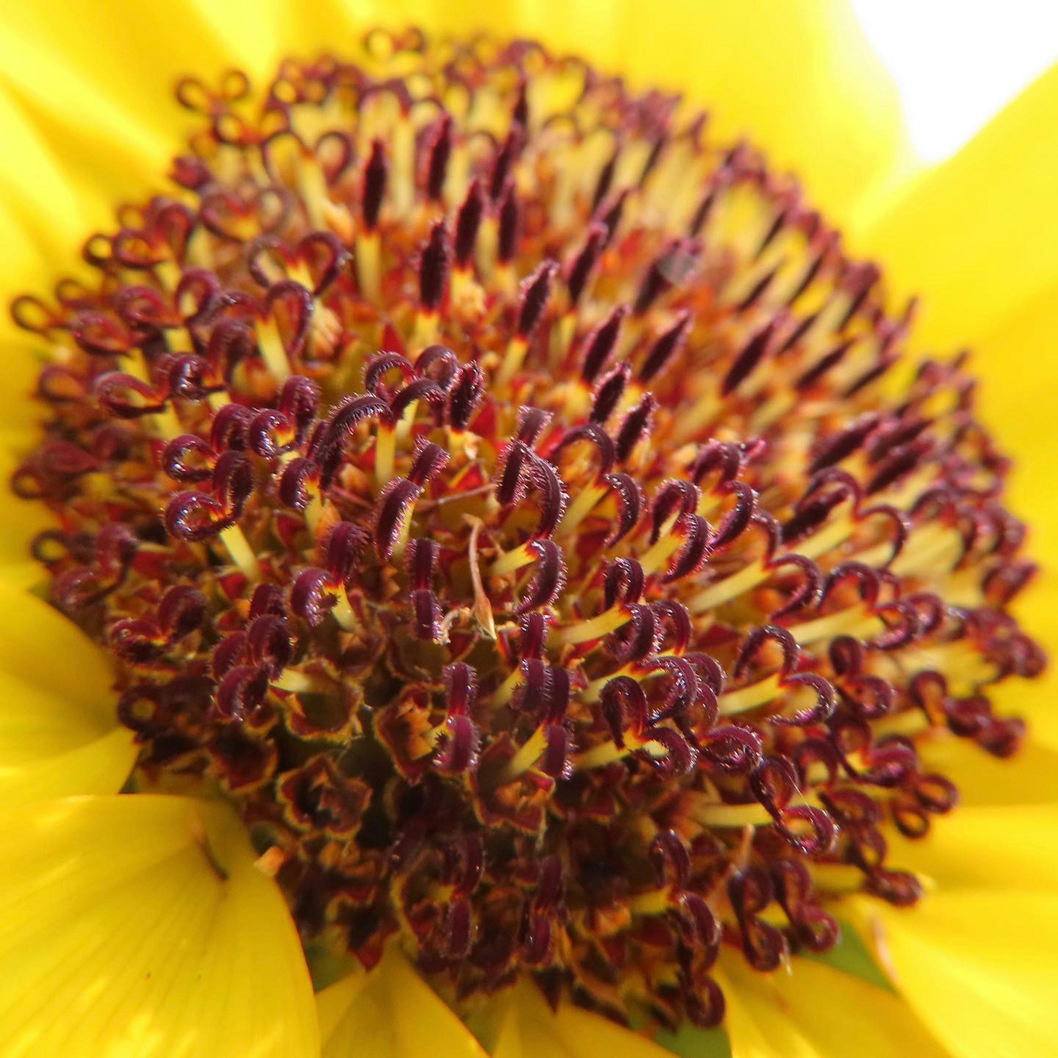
The range from the camera to the surface at (386, 719) is 5.7 cm.
The center dome of florets is at a depth of 6.1 cm.
The yellow filament @ (839, 625) appears at a camera distance of 6.4 cm.
The camera sees the surface at (993, 837) at a depth of 6.8 cm.
The distance between the lens and the surface at (571, 332) is 6.7 cm.
The Euclidean distance from the center dome of florets @ (526, 522) to the surface at (255, 716) measures 1.0 cm.
Looking through the camera, the surface at (255, 716) is about 5.7 cm away.
